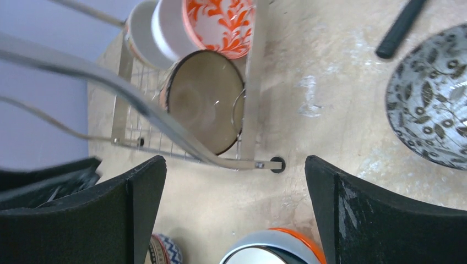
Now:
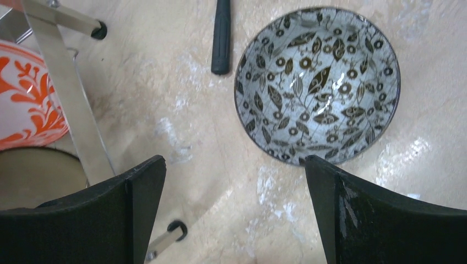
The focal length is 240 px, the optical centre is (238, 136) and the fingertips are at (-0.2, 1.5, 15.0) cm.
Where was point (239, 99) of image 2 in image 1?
[394, 80]
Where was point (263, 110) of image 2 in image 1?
[408, 100]
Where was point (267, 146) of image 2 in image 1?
[398, 128]
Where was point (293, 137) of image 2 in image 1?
[424, 135]
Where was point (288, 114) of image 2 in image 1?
[431, 115]
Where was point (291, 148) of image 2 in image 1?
[418, 140]
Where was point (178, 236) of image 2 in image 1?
[275, 168]
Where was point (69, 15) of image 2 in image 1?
out of view
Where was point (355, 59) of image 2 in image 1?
out of view
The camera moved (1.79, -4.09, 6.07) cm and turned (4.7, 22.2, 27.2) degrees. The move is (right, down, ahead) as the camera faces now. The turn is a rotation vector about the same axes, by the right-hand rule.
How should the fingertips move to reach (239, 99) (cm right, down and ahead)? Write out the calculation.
Same point in image 1: (394, 80)
Lens distortion: small
Corrected for the turn = (394, 80) rotated by (-4.7, -22.2, -27.2) degrees = (254, 70)
Disparity in y = 70 − 99 = -29 px
Pixels from centre = 70 − 136 = -66 px
Depth = (focal length × move down − pixels from centre × move ahead) ÷ disparity = (240 × (-4.09) − (-66) × 6.07) ÷ (-29) = (-981.6 − (-400.62)) ÷ (-29) = -580.98 ÷ (-29) = 20.0 cm
Right of the camera = (x − centre x) × depth ÷ focal length = (239 − 238) × 20.0 ÷ 240 = 0.1 cm
Down from the camera = (y − centre y) × depth ÷ focal length = (99 − 136) × 20.0 ÷ 240 = -3.1 cm
From the fingertips = (right, down, depth) − fingertips = (0.1, -3.1, 20.0) − (-0.2, 1.5, 15.0) = (0.3, -4.6, 5.0) cm
Is that point where the fingertips would close? no
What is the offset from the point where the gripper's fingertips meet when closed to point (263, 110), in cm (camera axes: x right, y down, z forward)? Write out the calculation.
Same point in image 1: (408, 100)
Lens distortion: small
Corrected for the turn = (408, 100) rotated by (-4.7, -22.2, -27.2) degrees = (271, 81)
Disparity in y = 81 − 110 = -29 px
Pixels from centre = 81 − 136 = -55 px
Depth = (focal length × move down − pixels from centre × move ahead) ÷ disparity = (240 × (-4.09) − (-55) × 6.07) ÷ (-29) = (-981.6 − (-333.85)) ÷ (-29) = -647.75 ÷ (-29) = 22.3 cm
Right of the camera = (x − centre x) × depth ÷ focal length = (263 − 238) × 22.3 ÷ 240 = 2.3 cm
Down from the camera = (y − centre y) × depth ÷ focal length = (110 − 136) × 22.3 ÷ 240 = -2.4 cm
From the fingertips = (right, down, depth) − fingertips = (2.3, -2.4, 22.3) − (-0.2, 1.5, 15.0) = (2.5, -3.9, 7.3) cm
Is that point where the fingertips would close? no
